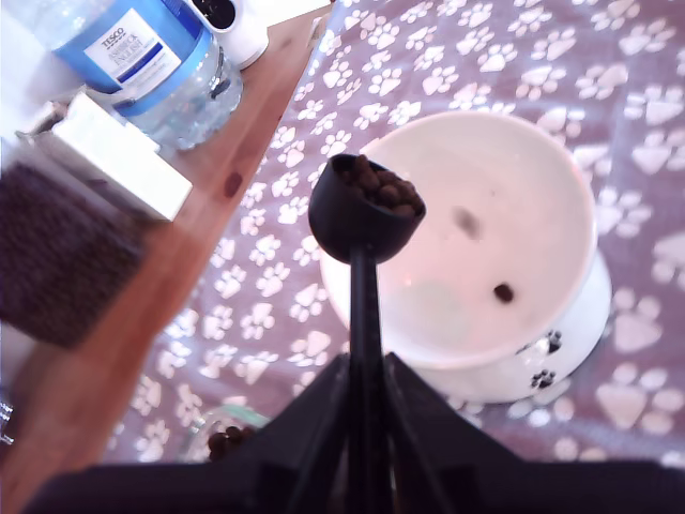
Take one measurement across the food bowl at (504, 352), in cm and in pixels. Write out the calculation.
Actual size ≈ 14.4 cm
Opposite edges: (476, 112), (505, 400)
Size in the image = sqrt((505 - 476)^2 + (400 - 112)^2) = 289 px
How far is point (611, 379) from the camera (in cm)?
22.4
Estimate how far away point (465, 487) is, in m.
0.062
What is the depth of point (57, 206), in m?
0.476
